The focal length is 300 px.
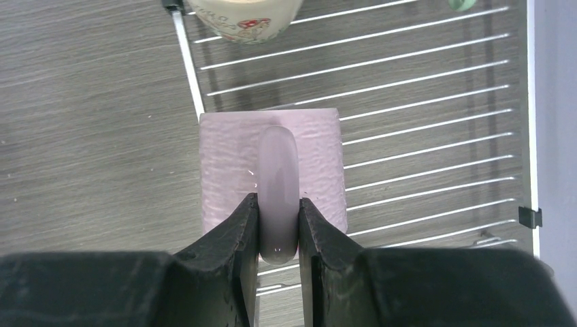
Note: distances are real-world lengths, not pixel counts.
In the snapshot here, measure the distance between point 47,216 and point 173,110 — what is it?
0.188 m

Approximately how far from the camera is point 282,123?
6.15 inches

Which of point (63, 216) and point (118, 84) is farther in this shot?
point (63, 216)

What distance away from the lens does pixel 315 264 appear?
3.17 inches

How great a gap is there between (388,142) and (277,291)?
225 millimetres

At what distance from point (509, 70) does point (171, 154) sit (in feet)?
1.282

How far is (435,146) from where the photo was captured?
34.1 cm

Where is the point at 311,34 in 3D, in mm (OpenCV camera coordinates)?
(28, -138, 306)

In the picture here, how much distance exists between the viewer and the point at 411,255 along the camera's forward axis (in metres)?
0.034

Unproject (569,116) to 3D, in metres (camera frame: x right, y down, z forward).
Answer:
(0.337, -0.060, 0.345)

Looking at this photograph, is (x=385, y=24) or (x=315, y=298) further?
(x=385, y=24)

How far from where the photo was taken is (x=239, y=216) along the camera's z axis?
0.110m

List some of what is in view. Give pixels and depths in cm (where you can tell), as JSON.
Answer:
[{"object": "wire dish rack", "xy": [422, 136]}, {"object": "mauve-pink mug", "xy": [228, 160], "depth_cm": 16.3}]

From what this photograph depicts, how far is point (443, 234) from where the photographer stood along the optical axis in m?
0.365

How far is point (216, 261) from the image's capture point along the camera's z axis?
2.72 inches

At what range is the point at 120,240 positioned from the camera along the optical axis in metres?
0.337

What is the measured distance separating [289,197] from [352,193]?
23.7cm
